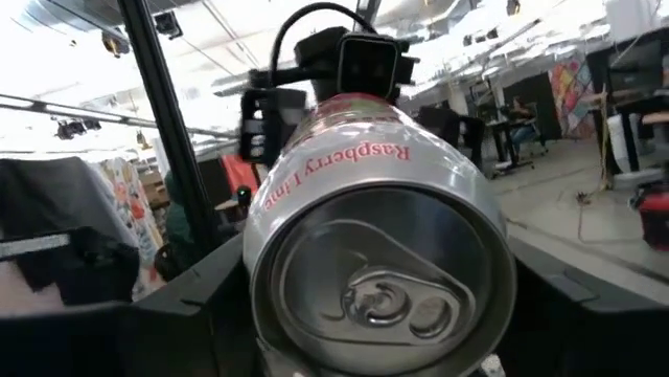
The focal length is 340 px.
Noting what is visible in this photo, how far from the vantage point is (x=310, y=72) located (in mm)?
246

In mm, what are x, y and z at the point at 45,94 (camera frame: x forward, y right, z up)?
(3829, -3288, 1063)

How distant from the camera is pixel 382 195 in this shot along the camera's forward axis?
0.07 m

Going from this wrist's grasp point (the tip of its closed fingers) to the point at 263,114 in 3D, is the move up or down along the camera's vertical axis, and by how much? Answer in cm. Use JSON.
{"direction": "up", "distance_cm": 7.1}

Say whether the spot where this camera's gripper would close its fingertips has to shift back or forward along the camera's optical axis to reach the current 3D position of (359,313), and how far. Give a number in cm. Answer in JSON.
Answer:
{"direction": "back", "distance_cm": 3.8}

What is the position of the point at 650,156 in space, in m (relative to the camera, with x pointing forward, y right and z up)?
(3.333, 3.132, 0.314)

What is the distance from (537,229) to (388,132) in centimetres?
377.0

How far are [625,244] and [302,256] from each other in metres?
3.38

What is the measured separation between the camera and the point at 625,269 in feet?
7.47

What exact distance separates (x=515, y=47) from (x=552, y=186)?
77.47 inches

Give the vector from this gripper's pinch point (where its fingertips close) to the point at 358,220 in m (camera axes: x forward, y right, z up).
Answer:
(-0.043, -0.006, 0.012)

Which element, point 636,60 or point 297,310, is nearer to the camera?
point 297,310

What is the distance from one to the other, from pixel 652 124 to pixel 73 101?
6.17m

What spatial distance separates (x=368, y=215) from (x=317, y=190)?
0.44 inches

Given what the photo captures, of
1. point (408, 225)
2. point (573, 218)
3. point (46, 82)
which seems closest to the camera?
point (408, 225)

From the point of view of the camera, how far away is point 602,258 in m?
2.48

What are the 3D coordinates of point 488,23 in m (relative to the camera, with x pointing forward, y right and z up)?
(4.643, 2.125, 2.266)

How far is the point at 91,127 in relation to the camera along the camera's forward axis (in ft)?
13.46

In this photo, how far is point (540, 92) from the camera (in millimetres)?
4723

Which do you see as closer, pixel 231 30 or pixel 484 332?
pixel 484 332

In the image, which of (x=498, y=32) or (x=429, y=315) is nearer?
(x=429, y=315)

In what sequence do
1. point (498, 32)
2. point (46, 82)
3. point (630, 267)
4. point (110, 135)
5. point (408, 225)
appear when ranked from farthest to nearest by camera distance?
1. point (498, 32)
2. point (110, 135)
3. point (46, 82)
4. point (630, 267)
5. point (408, 225)

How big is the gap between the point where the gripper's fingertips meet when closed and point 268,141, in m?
0.16

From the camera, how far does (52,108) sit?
390.7 centimetres

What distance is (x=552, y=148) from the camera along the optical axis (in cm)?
512.7

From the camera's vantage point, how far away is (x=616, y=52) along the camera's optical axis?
3550 mm

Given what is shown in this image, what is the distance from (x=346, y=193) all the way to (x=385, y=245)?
1.3cm
